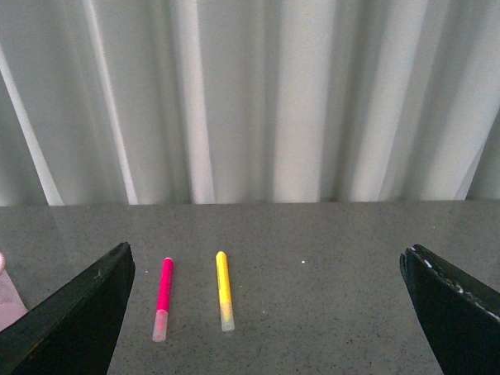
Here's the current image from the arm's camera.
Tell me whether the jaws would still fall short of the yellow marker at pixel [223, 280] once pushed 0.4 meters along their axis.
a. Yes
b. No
b. No
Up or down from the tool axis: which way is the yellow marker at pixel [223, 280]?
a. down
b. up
a. down
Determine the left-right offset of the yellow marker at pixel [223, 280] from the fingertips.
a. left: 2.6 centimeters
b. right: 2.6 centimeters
a. left: 2.6 centimeters
